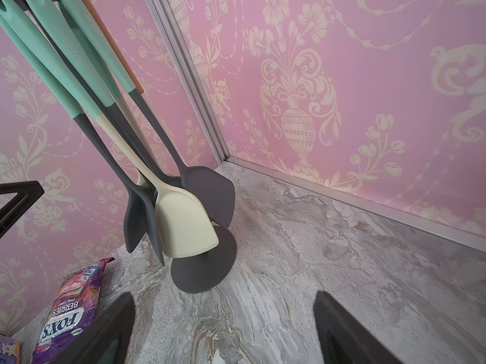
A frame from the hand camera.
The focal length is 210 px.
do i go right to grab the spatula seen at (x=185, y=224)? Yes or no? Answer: no
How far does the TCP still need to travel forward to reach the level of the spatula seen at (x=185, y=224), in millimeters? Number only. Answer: 174
